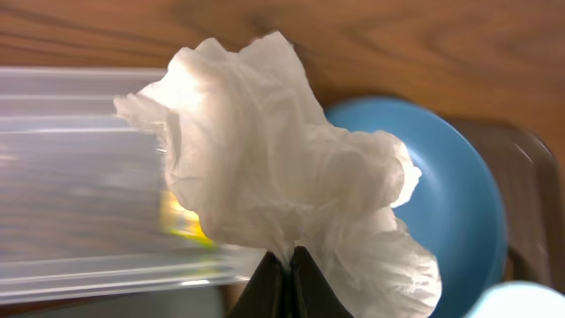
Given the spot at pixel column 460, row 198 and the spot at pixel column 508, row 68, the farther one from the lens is the spot at pixel column 508, row 68.
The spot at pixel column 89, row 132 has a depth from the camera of 26.7cm.
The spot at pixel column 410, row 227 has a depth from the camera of 28.0cm.
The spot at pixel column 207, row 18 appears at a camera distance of 30.4cm.
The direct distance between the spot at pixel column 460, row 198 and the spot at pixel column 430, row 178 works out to 3.1cm.
